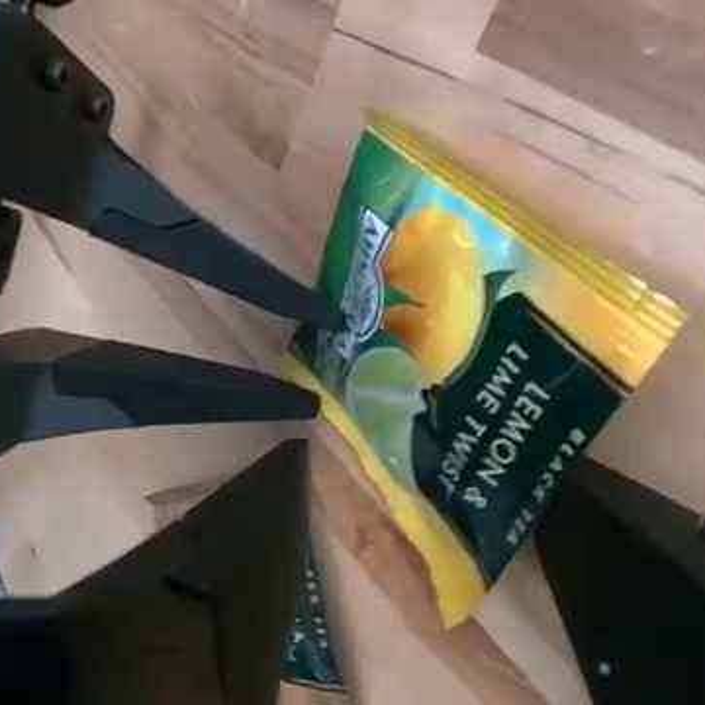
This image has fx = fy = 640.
left or right to line up w/ the yellow lemon-lime tea packet? Tell me briefly. My answer: right.
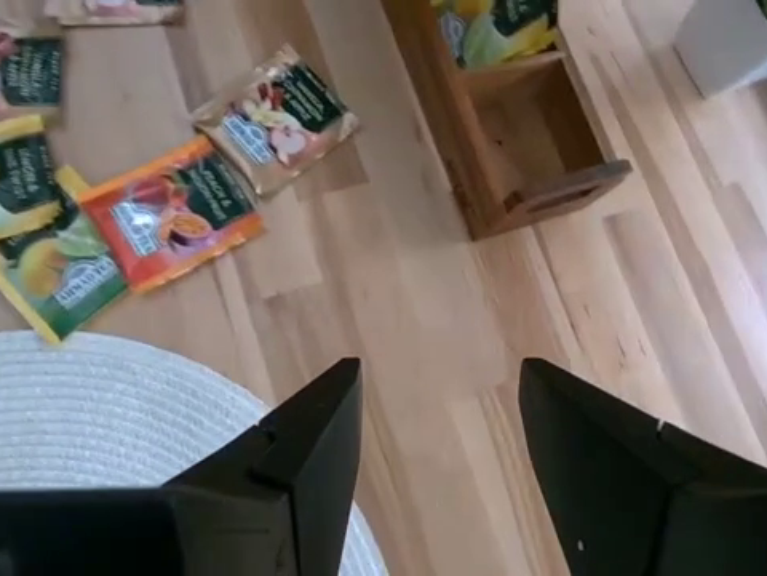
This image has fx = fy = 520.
left or right to line up w/ the red-orange packet at (173, 213)? Tell me briefly. My answer: left.
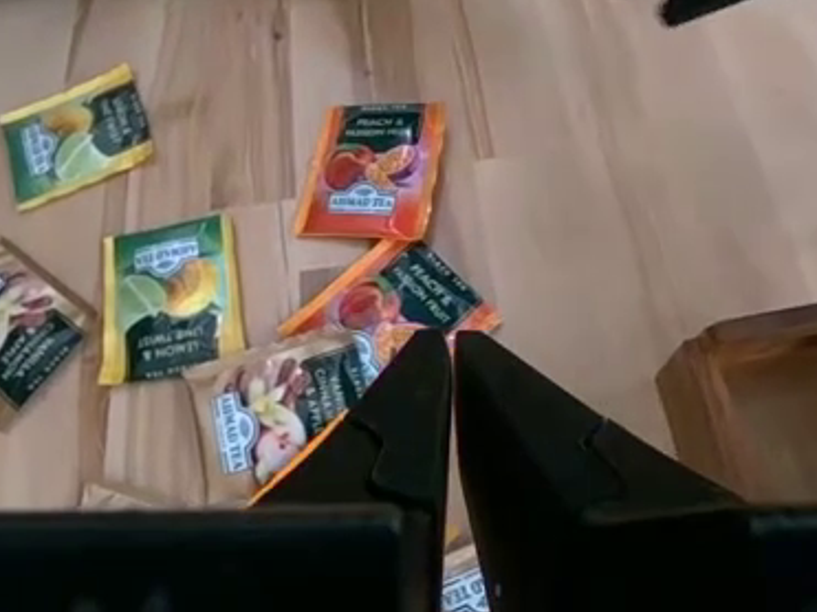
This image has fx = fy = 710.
left or right to line up w/ the yellow lemon packet at (170, 265)? Tell me briefly. My answer: left.
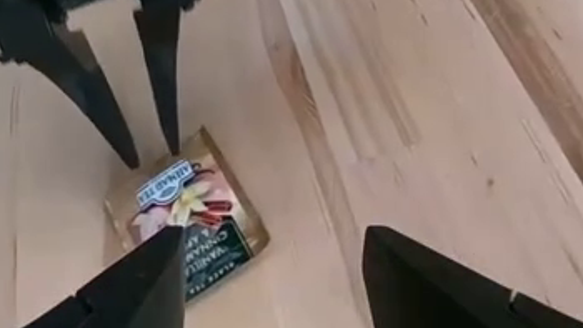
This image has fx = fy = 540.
left or right to line up w/ the brown packet? Tell me briefly. My answer: left.
